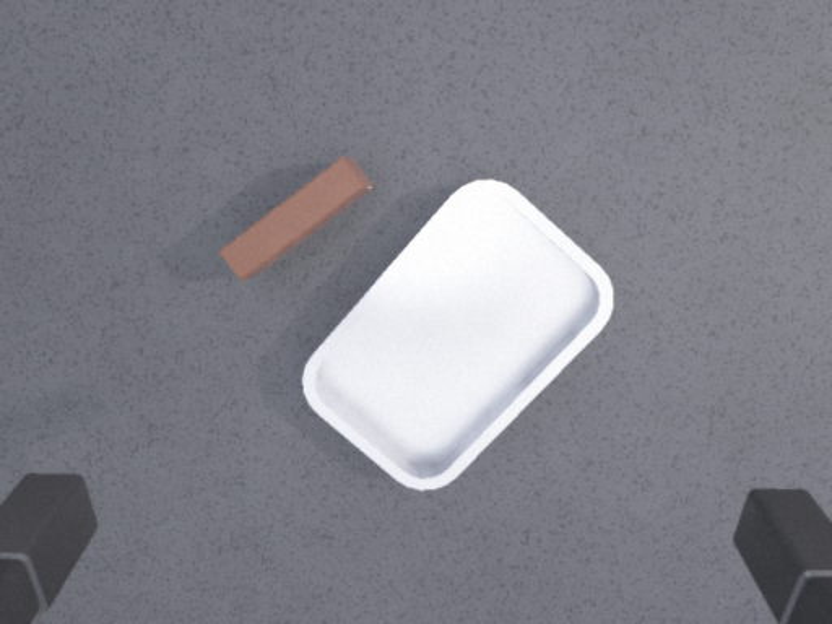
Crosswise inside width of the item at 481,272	6.2 centimetres
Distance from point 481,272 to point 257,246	8.1 centimetres
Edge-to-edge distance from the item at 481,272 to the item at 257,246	2.3 centimetres
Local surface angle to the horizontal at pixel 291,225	0 deg
